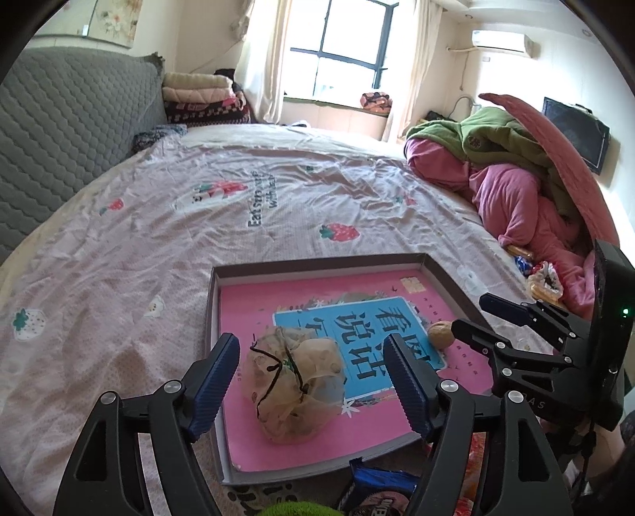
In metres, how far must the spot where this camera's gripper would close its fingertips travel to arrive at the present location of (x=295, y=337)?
0.062

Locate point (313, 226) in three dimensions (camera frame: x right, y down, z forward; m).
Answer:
(-0.001, -0.080, 0.419)

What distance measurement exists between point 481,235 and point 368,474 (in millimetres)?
654

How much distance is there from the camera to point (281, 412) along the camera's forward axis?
0.153 metres

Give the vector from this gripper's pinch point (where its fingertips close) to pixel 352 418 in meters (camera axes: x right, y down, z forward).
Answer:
(0.033, 0.089, 0.048)

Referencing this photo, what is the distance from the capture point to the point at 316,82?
2.579 metres

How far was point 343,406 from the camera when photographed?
0.617 feet

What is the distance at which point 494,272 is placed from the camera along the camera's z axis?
1.292ft

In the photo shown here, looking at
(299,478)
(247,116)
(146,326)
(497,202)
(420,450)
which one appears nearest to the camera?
(299,478)

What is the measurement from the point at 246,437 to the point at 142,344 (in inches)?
5.14

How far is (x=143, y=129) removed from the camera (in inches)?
34.89

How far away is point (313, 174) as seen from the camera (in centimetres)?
60.9

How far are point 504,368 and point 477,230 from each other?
0.598m

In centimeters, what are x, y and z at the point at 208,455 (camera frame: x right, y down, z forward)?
(-8.2, 14.3, 13.8)

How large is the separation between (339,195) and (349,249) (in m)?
0.202

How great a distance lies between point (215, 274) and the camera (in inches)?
10.54

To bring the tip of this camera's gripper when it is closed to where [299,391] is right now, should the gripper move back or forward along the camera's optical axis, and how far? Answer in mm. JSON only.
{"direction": "forward", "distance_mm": 30}

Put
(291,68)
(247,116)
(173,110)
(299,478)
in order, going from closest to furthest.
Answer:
(299,478) → (173,110) → (247,116) → (291,68)

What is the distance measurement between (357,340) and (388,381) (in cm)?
5.5

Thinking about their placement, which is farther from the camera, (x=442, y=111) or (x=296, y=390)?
(x=442, y=111)

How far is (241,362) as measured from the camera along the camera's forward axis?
20.9 centimetres

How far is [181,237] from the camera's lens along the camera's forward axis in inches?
13.13

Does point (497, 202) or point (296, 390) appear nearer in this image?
point (296, 390)

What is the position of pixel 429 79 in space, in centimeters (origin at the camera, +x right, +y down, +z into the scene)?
(145.3, -241.2, 210.3)

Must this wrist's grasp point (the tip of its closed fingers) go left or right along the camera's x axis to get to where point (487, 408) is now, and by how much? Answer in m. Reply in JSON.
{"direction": "right", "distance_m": 0.062}

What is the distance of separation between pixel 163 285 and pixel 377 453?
27.7 cm

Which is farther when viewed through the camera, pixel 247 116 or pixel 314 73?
pixel 314 73
